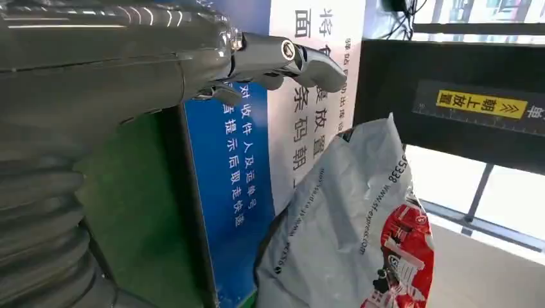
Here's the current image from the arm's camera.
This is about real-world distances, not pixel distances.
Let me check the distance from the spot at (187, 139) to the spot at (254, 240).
14.1 centimeters
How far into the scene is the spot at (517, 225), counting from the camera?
193.6 centimeters
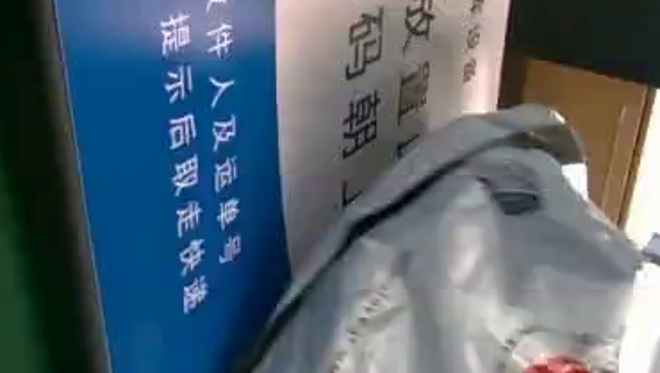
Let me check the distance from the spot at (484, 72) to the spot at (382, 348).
17.8 centimeters
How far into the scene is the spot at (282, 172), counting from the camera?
27.3 centimeters
